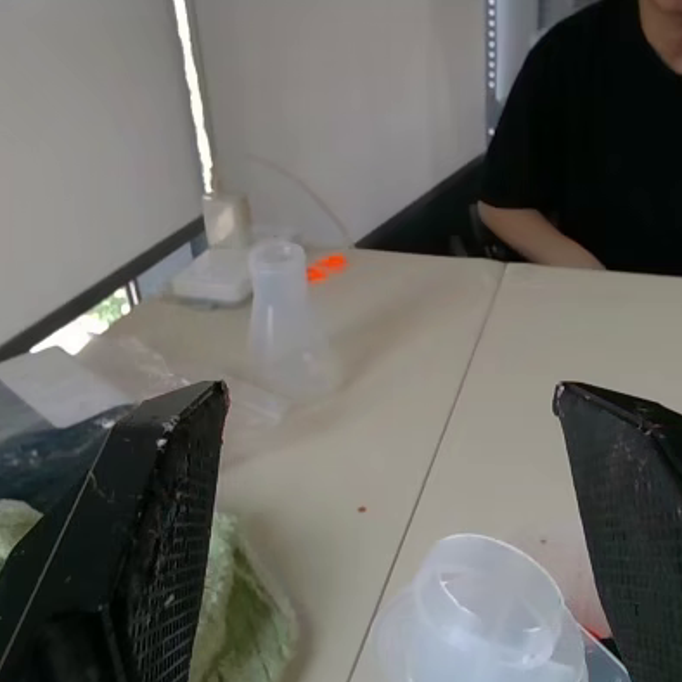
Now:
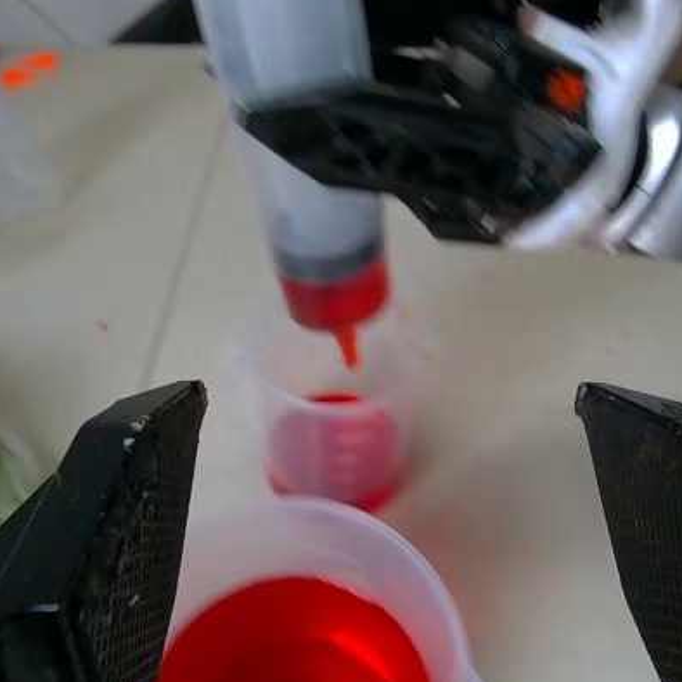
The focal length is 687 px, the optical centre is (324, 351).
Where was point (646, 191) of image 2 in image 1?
out of view
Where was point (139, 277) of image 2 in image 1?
[395, 468]
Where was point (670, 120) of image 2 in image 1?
out of view
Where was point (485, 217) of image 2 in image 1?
out of view
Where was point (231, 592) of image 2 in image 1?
out of view
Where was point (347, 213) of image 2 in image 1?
hidden
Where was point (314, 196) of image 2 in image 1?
hidden
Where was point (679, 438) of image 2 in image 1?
on the gripper
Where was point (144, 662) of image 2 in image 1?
on the gripper
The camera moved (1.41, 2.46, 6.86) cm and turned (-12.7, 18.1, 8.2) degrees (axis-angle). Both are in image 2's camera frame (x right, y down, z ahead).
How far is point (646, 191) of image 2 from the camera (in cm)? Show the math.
Match in image 1: out of view, so can't triangulate
Depth ≈ 23.8 cm
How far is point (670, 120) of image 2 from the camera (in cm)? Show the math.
Match in image 1: out of view, so can't triangulate
Depth ≈ 22.9 cm
